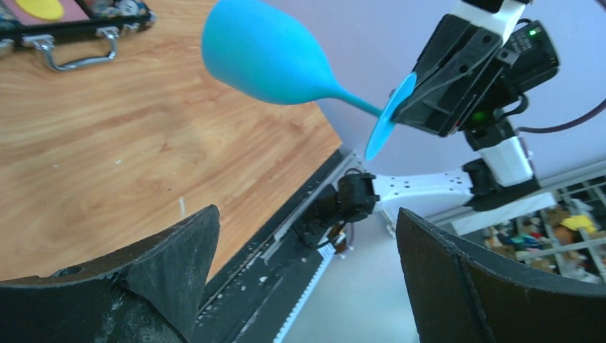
Tell me how far into the scene pixel <562, 223> sits, measured from the camera. 368.1 centimetres
More than 20 centimetres between the camera and pixel <151, 285>? No
Work out how far pixel <384, 122> is from the camera's viewpoint. 24.0 centimetres
Is pixel <179, 129> nearer the camera than pixel <488, 145> is? No
how far is it pixel <562, 223> to pixel <98, 189> 471.9 centimetres
Guess how far pixel <578, 231> is from the lens. 362.8 centimetres
